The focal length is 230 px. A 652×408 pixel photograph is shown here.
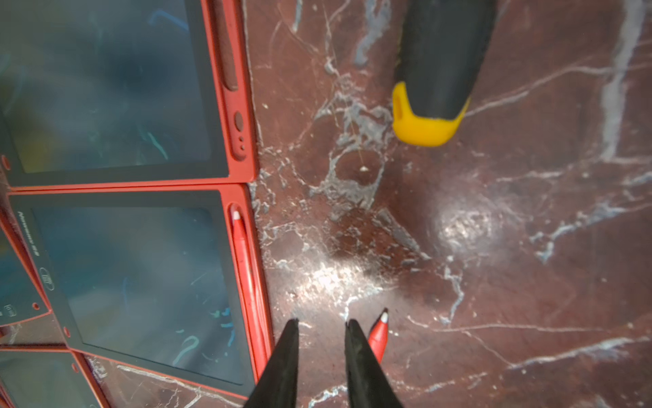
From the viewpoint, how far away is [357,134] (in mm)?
101

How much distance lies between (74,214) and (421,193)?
9.24 inches

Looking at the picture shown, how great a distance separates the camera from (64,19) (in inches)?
5.04

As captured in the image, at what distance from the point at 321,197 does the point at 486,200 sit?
7.1 cm

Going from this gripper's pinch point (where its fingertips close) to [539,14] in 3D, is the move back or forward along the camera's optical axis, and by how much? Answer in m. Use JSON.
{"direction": "back", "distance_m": 0.020}

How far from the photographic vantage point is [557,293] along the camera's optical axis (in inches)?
3.71

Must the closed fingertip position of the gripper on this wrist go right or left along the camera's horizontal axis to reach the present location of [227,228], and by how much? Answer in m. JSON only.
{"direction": "left", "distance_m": 0.053}

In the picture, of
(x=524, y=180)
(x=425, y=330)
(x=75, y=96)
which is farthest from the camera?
(x=75, y=96)

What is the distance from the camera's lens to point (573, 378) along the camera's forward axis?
0.329 feet

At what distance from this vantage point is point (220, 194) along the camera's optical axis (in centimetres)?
12.6

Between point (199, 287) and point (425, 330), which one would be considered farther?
point (199, 287)

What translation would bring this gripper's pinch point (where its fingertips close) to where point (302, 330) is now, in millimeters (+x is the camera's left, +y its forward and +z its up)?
(12, 42, -22)

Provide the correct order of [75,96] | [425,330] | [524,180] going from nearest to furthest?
[524,180], [425,330], [75,96]

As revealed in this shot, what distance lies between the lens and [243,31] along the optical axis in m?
0.105

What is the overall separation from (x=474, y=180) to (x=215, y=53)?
0.127 meters

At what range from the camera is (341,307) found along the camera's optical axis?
0.125m

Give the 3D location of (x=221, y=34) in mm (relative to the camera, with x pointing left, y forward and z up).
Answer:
(47, 108, 73)

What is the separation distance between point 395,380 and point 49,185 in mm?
266

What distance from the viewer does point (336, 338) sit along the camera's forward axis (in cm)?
13.2

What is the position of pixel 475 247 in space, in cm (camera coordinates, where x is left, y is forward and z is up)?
(-6.7, 9.9, -1.9)

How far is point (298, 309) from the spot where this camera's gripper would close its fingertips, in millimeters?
43

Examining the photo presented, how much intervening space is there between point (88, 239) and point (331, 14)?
0.217 metres

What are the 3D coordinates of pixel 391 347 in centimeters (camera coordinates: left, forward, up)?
(-3.8, 12.3, -7.3)

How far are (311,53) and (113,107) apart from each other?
121 millimetres

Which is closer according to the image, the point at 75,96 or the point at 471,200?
the point at 471,200

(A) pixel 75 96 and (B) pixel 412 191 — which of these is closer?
(B) pixel 412 191

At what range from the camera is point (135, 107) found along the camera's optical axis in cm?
12.8
